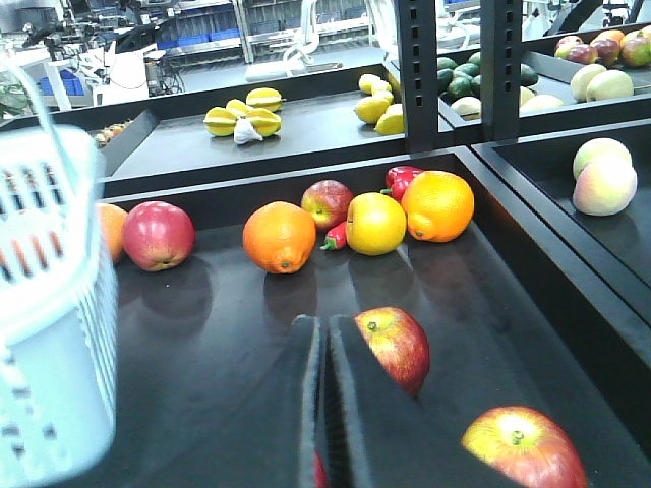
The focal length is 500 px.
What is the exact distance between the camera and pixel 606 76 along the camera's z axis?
3.359 ft

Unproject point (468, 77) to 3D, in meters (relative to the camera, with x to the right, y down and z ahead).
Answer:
(0.335, -0.379, 1.284)

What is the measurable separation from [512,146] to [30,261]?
659 mm

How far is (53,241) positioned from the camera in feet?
1.686

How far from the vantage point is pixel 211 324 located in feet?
1.938

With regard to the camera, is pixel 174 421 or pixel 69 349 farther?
pixel 174 421

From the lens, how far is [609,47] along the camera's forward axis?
136.8cm

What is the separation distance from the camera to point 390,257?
66.7 cm

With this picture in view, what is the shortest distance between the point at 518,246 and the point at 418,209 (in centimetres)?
13.3

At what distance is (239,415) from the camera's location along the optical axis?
76 mm

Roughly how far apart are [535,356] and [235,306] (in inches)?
13.39

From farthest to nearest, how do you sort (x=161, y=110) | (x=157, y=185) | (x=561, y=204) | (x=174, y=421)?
(x=161, y=110), (x=157, y=185), (x=561, y=204), (x=174, y=421)

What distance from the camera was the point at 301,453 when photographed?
0.215ft

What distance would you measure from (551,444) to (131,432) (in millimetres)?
353

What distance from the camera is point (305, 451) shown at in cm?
6.7

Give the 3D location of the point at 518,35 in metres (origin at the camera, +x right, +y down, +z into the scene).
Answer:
(0.264, -0.280, 0.741)

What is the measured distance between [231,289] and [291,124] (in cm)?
75.0

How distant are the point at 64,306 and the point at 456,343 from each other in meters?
0.355

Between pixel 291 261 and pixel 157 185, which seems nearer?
pixel 291 261

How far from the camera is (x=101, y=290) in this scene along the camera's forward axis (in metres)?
0.408

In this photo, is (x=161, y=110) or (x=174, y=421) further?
(x=161, y=110)

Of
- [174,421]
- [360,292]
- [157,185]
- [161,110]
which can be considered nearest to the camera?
[174,421]

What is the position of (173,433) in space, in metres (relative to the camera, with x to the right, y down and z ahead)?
(-0.144, 0.183, 0.451)
